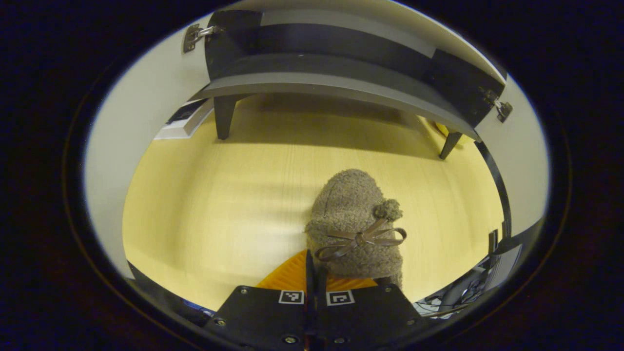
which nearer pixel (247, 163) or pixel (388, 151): pixel (247, 163)
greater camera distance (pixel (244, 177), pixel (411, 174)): pixel (411, 174)
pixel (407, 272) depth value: 14 centimeters
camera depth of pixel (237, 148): 21 centimeters
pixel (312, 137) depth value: 24 centimeters
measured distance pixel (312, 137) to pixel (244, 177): 13 centimeters
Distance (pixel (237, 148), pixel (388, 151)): 25 centimeters
